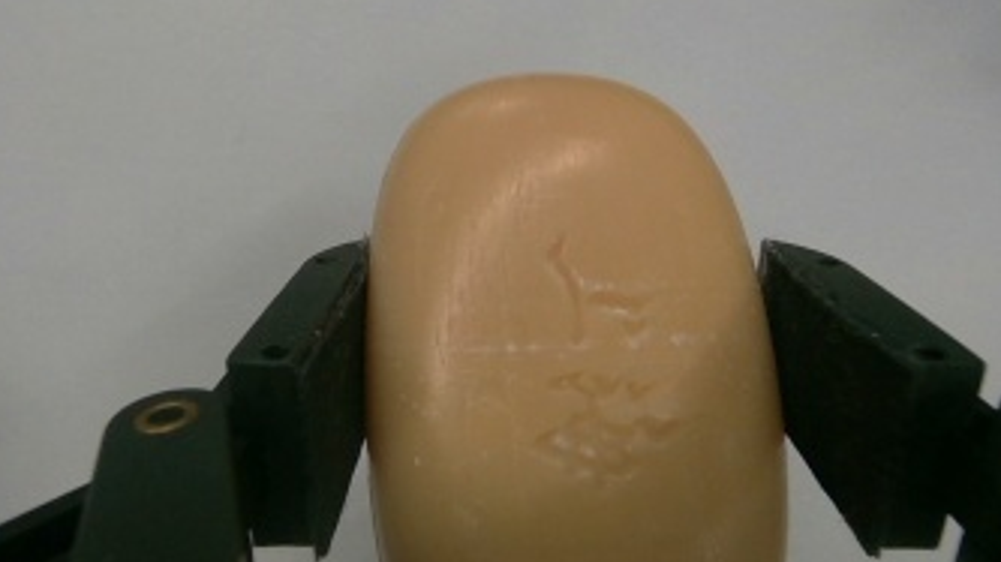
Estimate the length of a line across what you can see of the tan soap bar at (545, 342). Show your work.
Real span ~ 5.4 cm
Endpoints: (368, 342), (768, 342)
Apparent span = 768 - 368 = 400 px
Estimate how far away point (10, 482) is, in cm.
15.8
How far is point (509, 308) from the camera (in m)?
0.083
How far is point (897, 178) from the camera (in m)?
0.208
